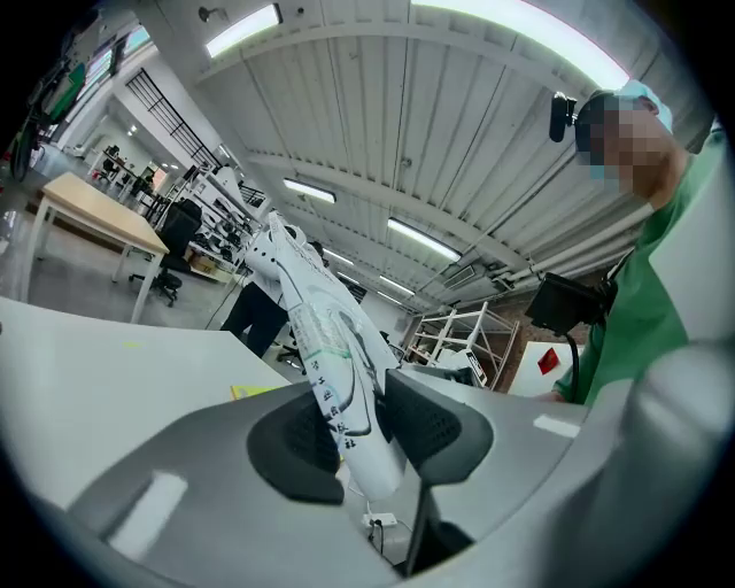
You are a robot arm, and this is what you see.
<question>How much further from the camera does the spot at pixel x=279, y=148 appear to be than the spot at pixel x=358, y=142 in m? No need to be exact. Number only.</question>
<answer>0.6</answer>
<question>How much further from the camera does the spot at pixel x=361, y=157 appear to be than the spot at pixel x=417, y=159 in m? No need to be exact. Number only.</question>
<answer>0.4</answer>
<question>How much further from the camera does the spot at pixel x=385, y=211 appear to be than the spot at pixel x=426, y=210 in m? No need to be exact. Number only.</question>
<answer>0.6</answer>
<question>Camera distance of the spot at pixel x=340, y=159 in m? No need to be exact. Number only.</question>
<answer>2.1</answer>
<question>In the actual world, the spot at pixel x=279, y=148 is how far from the spot at pixel x=385, y=211 in m? No need to be exact. Number only.</question>
<answer>2.2</answer>
<question>distance from the spot at pixel x=340, y=159 to the spot at pixel x=426, y=210 in m? No need to be exact. Number only.</question>
<answer>1.5</answer>
<question>Kindly provide the distance between the spot at pixel x=417, y=159 and the spot at pixel x=361, y=157. (Unit: m) No need to be exact. Number only.</question>
<answer>0.8</answer>
